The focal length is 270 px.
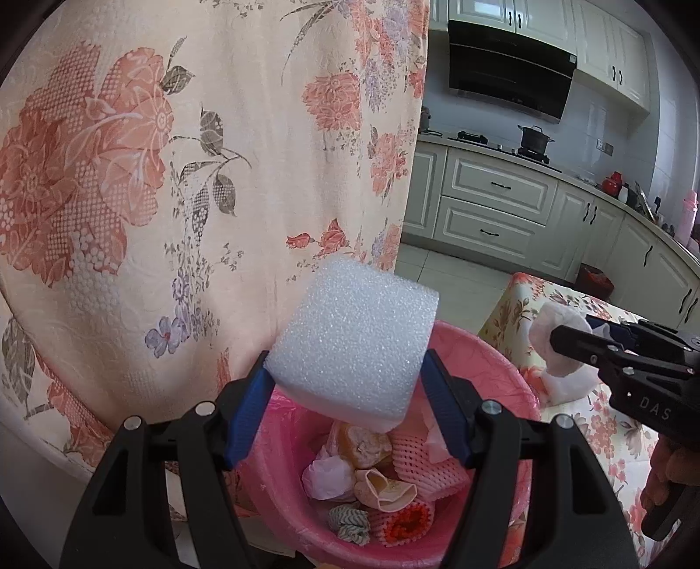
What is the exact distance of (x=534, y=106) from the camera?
1.267m

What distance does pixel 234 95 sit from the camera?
133mm

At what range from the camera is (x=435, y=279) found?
61.01 inches

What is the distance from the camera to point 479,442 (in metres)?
0.063

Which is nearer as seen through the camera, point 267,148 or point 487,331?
point 267,148

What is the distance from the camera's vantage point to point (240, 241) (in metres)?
0.192

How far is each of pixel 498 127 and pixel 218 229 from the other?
7.147ft

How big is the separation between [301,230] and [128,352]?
0.202m

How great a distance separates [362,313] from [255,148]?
0.146 m

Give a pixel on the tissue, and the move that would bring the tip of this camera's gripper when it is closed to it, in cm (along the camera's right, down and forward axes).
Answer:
[542,332], offset (12.9, -0.5, 1.3)

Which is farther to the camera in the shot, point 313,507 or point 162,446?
point 313,507

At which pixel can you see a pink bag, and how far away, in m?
(495, 372), 0.230 m

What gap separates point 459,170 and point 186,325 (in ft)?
5.578

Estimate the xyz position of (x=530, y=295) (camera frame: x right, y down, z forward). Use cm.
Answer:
(35.1, 1.3, 43.5)

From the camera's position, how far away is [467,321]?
1268 mm

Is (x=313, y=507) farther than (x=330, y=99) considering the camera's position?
Yes

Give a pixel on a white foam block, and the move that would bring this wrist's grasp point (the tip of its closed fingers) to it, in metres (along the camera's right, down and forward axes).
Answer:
(357, 346), offset (0.004, -0.011, -0.020)

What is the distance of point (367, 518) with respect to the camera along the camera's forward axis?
0.213 meters

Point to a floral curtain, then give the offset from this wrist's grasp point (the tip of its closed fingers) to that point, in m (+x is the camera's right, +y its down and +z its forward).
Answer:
[175, 174], offset (-0.087, -0.092, -0.024)

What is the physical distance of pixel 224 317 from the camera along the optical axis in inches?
7.57

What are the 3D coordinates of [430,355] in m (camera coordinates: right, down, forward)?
(0.035, 0.029, 0.109)
